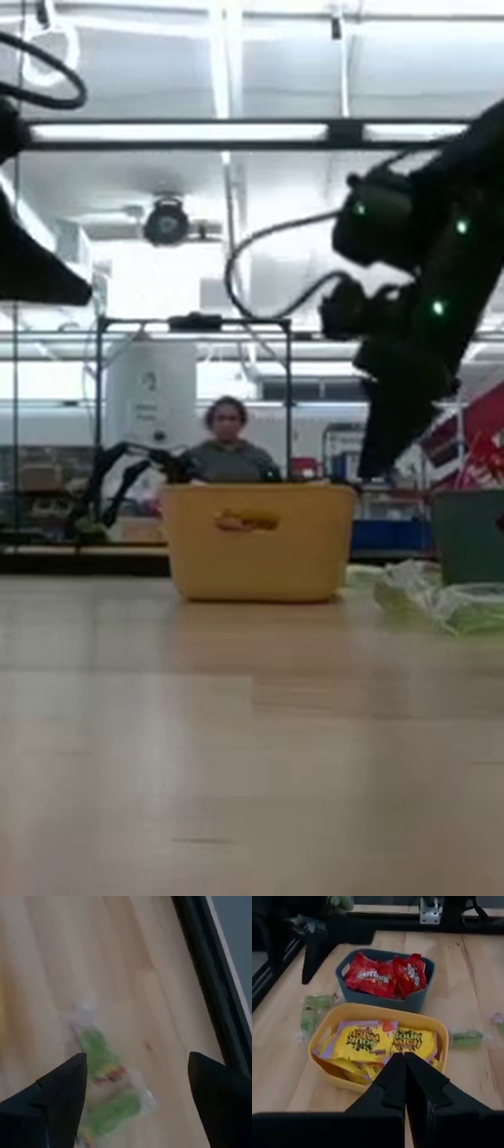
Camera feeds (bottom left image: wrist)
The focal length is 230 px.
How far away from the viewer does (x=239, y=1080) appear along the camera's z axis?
0.252 ft

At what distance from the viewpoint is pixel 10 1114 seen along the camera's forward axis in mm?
42

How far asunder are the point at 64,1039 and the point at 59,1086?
11.9 cm

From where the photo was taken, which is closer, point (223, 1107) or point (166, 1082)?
point (223, 1107)

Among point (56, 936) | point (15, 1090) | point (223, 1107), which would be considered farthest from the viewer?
point (56, 936)

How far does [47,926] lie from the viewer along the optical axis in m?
0.194

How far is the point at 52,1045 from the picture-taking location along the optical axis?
0.182 metres

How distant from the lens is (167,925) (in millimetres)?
217

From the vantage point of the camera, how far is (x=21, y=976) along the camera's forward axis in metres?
0.185

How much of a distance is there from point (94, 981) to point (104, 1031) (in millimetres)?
44

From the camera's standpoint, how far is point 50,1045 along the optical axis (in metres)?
0.182

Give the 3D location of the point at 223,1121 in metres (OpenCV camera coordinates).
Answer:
(0.032, 0.033, 0.077)

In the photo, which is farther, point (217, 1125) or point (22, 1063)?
point (22, 1063)

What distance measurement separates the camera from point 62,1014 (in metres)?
0.187

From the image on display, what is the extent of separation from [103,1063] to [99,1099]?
29 millimetres

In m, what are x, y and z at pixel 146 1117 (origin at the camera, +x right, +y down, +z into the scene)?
(0.017, 0.079, 0.191)

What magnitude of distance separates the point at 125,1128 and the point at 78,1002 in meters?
0.111

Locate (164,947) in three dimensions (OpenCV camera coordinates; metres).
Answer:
(0.035, -0.069, 0.214)

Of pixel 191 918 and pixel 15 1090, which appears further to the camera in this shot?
pixel 191 918

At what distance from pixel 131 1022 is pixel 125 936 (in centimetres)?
7.8

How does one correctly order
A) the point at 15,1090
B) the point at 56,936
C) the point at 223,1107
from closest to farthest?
the point at 223,1107 → the point at 15,1090 → the point at 56,936

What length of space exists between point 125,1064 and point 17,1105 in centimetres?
13.8

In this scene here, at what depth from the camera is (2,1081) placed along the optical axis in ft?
0.563
